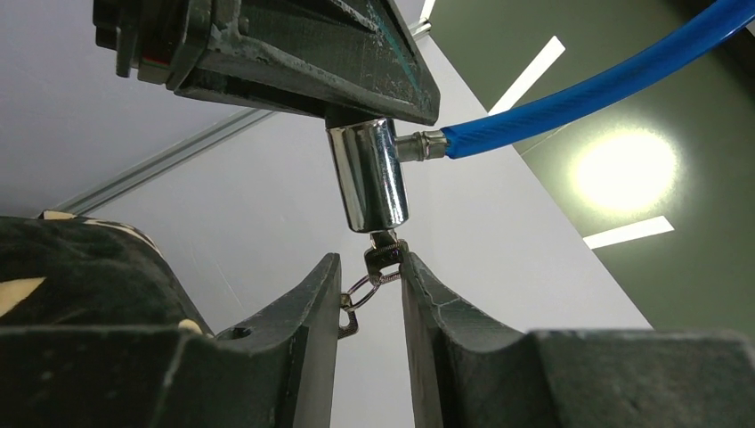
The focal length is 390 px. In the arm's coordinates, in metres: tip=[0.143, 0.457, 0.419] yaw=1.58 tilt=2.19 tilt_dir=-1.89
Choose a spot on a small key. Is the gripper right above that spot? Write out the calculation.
Small key: pixel (385, 251)
Where the gripper would land: (367, 261)
Gap right in the picture ≈ 0.003 m
Gap up in the picture ≈ -0.007 m (as if seen from straight overhead; perspective puts the point's pixel above the landing spot)
Picture right, in the arm's axes = (cos(yaw), sin(yaw)) = (cos(1.58), sin(1.58)) = (-0.009, 1.000)
Picture up, in the arm's axes = (-sin(yaw), cos(yaw)) = (-1.000, -0.009)
Move = gap right × picture right + gap up × picture up = 0.003 × (-0.009, 1.000) + (-0.007) × (-1.000, -0.009) = (0.007, 0.003) m
Goal = tip + move = (0.143, 0.457) + (0.007, 0.003) = (0.150, 0.460) m
Length of the move = √(0.007² + 0.003²) = 0.008 m
Lined up (within 0.02 m)? 0.008 < 0.02, so yes
